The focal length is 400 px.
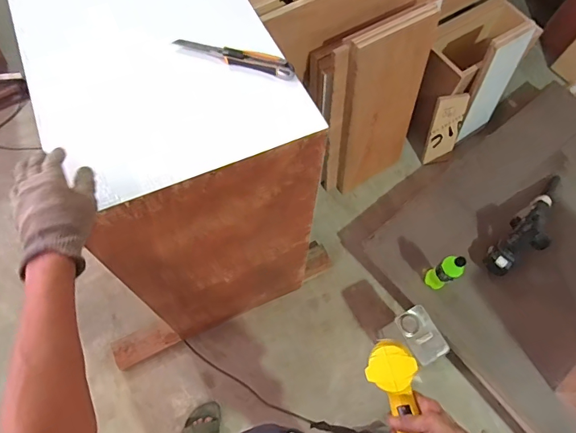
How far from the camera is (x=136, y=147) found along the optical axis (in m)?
0.651

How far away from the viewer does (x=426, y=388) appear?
1345 millimetres

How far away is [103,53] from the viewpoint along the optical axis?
0.733 meters

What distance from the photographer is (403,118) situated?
1.510 metres

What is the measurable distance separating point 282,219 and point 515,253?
35.98 inches

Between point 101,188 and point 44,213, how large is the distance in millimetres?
138

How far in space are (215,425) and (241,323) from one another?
32.9 cm

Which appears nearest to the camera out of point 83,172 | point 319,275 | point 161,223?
point 83,172

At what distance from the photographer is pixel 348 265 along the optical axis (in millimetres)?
1515

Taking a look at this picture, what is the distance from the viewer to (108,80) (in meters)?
0.708

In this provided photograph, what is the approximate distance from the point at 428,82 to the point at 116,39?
3.543ft

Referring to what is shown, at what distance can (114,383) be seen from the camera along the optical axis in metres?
1.288

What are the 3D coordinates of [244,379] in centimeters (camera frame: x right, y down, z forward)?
(-14.1, 52.6, 131.0)

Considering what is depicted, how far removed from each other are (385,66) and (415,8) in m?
0.205

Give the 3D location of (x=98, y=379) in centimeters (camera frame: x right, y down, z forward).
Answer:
(-60.0, 51.5, 128.3)

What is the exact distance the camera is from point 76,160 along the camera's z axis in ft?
2.054

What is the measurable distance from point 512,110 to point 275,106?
1470mm

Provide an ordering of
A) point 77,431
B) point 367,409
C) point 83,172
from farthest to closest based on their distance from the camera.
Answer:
point 367,409 > point 83,172 > point 77,431

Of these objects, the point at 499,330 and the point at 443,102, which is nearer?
the point at 499,330

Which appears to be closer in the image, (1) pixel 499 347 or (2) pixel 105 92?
(2) pixel 105 92

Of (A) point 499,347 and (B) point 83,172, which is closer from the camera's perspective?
(B) point 83,172

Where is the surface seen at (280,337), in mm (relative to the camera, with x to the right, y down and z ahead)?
(-26, 407, 1361)

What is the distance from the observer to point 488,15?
1.557 meters
